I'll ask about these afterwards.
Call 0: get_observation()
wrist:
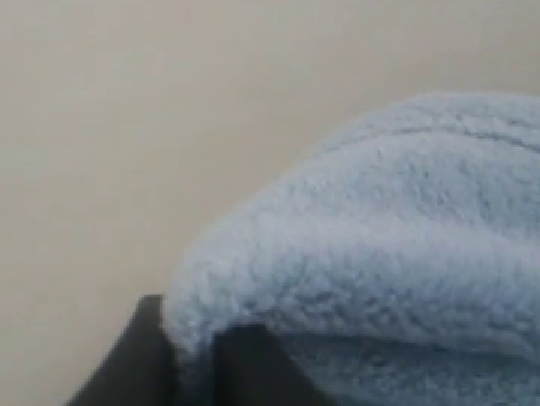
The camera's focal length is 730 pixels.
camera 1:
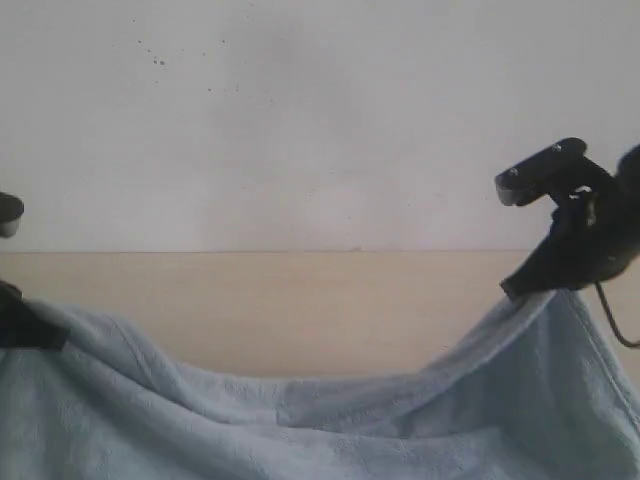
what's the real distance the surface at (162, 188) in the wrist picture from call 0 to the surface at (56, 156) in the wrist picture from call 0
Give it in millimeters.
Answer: 52mm
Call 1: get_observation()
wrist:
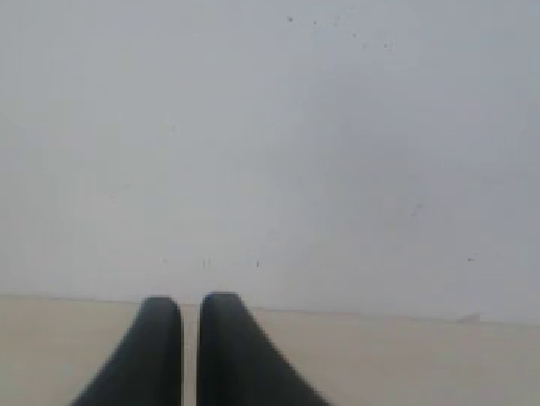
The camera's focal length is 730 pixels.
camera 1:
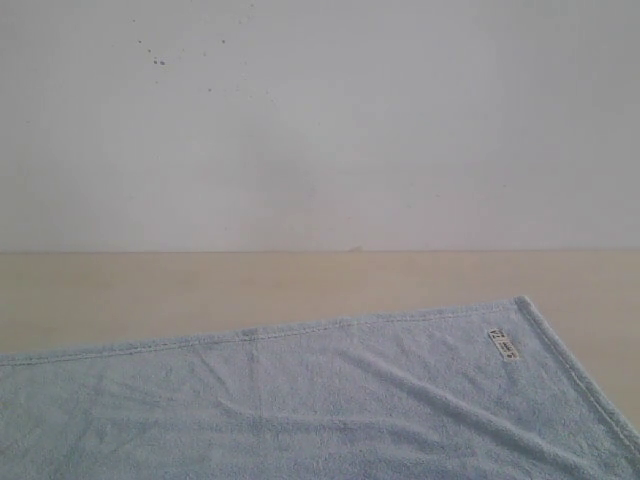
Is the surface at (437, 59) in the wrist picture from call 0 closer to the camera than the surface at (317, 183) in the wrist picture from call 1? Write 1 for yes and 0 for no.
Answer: 1
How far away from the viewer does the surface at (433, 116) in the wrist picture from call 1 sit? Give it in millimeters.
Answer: 683mm
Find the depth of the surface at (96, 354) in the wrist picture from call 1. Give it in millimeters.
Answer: 592mm
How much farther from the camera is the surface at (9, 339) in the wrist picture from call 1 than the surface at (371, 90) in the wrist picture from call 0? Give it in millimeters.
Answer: 297mm
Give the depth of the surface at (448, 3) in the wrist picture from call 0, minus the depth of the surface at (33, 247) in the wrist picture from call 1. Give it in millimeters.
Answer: -351mm
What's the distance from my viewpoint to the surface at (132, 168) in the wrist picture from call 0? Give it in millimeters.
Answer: 301mm
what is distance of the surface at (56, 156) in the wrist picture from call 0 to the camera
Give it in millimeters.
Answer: 309mm
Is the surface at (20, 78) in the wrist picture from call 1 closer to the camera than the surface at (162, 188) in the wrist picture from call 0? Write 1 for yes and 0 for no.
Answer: 0
